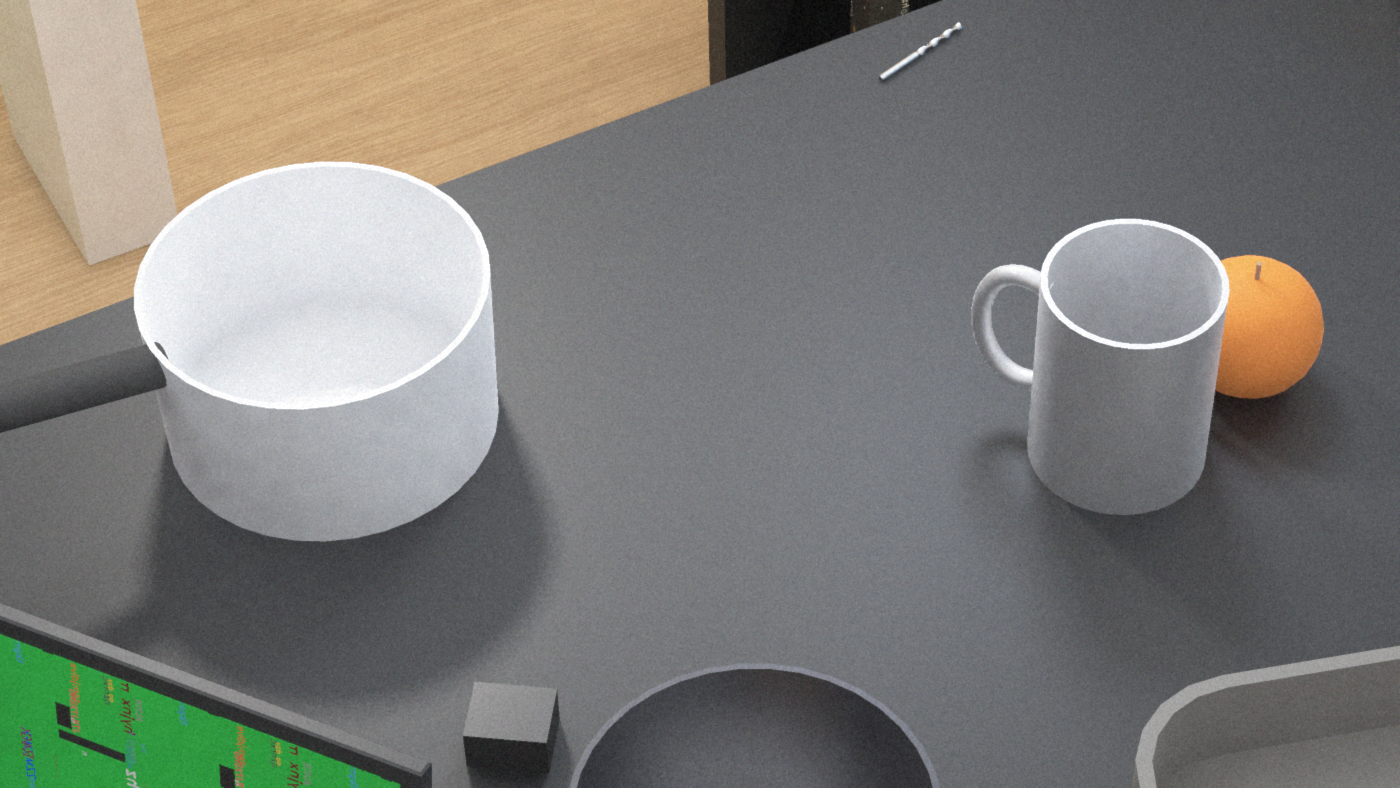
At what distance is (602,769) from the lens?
1337mm

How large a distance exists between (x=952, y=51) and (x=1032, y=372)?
286mm

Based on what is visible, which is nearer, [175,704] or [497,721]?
[175,704]

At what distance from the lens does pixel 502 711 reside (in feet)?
4.520

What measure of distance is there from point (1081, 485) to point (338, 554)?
35.8cm

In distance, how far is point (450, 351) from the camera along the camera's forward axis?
1.434 metres

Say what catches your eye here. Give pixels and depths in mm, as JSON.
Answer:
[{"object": "block", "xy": [511, 727], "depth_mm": 1371}, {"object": "mug", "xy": [1108, 392], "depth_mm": 1423}]

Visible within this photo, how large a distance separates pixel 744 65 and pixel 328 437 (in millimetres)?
1641

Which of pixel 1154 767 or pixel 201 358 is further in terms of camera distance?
pixel 201 358

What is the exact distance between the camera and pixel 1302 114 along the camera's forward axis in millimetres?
1681

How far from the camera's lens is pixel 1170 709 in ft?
4.372

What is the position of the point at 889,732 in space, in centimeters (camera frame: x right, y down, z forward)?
(8.3, 14.8, 134.1)

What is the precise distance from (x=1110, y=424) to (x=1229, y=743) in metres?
0.163

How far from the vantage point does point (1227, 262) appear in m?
1.513

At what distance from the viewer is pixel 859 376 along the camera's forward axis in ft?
5.083

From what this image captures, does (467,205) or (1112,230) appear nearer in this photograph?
(1112,230)

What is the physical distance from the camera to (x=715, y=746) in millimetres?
1367

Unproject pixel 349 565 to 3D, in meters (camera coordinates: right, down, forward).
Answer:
(-0.168, 0.082, 1.469)
